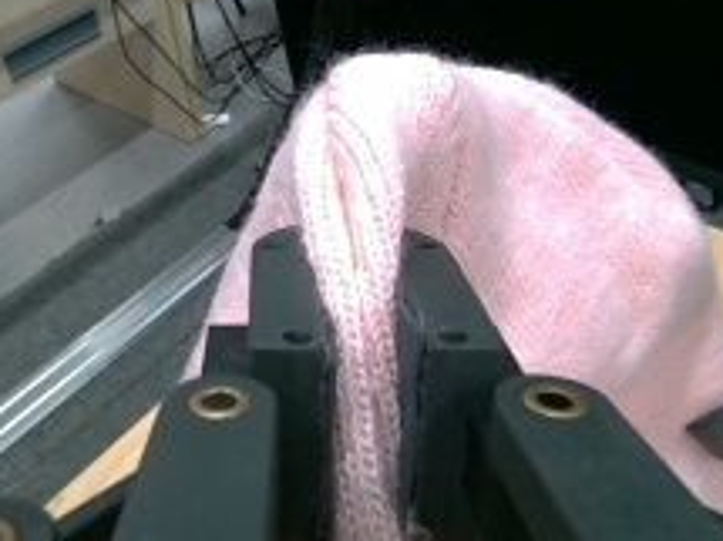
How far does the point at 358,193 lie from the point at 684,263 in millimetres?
107

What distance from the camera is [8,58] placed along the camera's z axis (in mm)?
1236

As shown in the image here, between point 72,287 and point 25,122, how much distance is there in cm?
66.7

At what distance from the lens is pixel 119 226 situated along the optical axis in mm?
1475

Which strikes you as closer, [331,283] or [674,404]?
[331,283]

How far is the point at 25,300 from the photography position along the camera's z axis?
1330mm

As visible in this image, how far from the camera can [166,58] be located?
1.558m

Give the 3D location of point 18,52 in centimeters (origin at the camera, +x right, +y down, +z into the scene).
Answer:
(-62.4, -39.8, 124.8)

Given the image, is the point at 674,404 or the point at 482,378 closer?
the point at 482,378

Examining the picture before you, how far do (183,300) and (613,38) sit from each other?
0.909 meters

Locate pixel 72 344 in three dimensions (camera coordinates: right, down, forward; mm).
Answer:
(-516, 132, 1252)

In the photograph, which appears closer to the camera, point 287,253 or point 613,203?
point 287,253

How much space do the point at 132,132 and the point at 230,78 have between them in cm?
30.8

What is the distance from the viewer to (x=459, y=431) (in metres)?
0.084

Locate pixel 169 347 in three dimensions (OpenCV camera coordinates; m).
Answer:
(-0.339, 0.136, 1.260)

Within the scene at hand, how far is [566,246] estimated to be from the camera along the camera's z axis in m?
0.177

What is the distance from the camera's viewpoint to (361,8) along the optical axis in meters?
1.427

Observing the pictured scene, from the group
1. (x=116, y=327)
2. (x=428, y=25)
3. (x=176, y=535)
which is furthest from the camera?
(x=428, y=25)

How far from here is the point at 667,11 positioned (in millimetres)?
1260

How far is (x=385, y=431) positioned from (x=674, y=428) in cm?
14.8

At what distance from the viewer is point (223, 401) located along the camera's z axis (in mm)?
73

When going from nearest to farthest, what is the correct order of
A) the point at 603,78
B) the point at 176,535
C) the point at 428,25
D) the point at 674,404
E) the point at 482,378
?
the point at 176,535 → the point at 482,378 → the point at 674,404 → the point at 603,78 → the point at 428,25

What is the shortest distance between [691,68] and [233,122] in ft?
3.176
